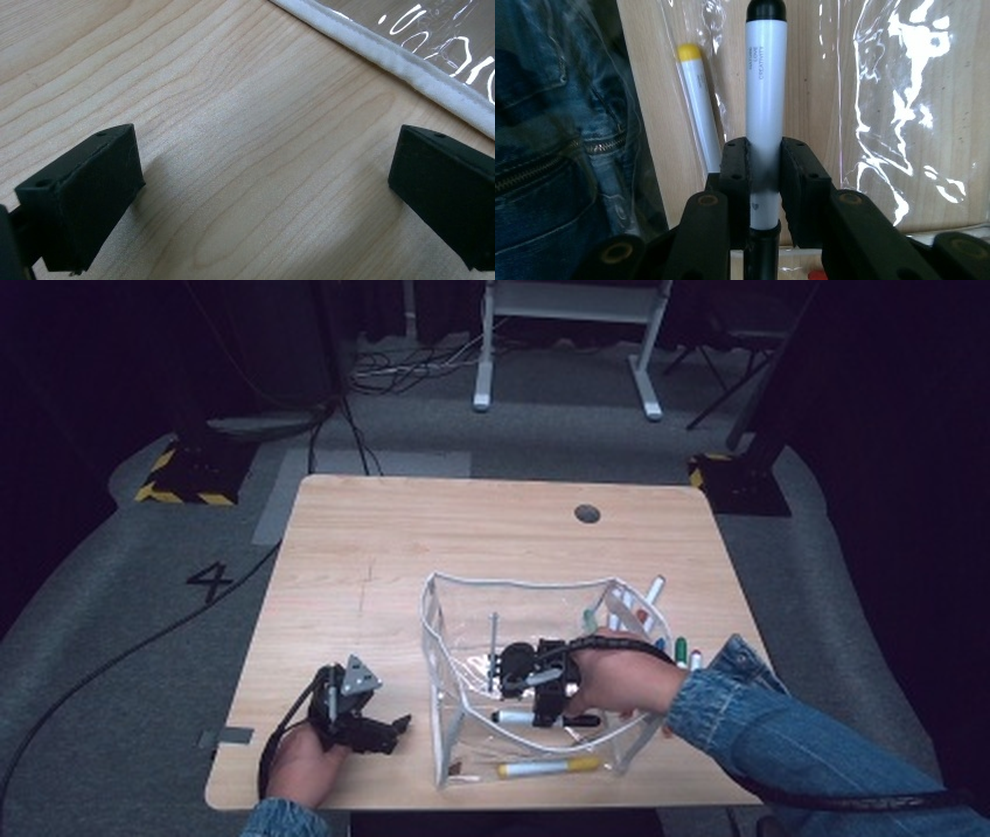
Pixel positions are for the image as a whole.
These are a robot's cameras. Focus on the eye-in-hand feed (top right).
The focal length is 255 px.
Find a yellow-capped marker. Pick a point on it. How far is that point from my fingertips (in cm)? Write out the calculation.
Where the fingertips would meet: pixel (762, 155), depth: about 11.2 cm
Yellow-capped marker: pixel (696, 105), depth: about 16.0 cm
Ahead = object depth - fingertip depth = 16.0 - 11.2 = 4.8 cm
Right of the fingertips: about -3.8 cm
Down from the fingertips: about -2.8 cm
Straight-line distance = sqrt(ahead^2 + right^2 + down^2) = sqrt(4.8^2 + (-3.8)^2 + (-2.8)^2) = 6.7 cm
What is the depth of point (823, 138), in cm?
17.0
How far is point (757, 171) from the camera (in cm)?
10.3
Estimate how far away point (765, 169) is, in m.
0.10
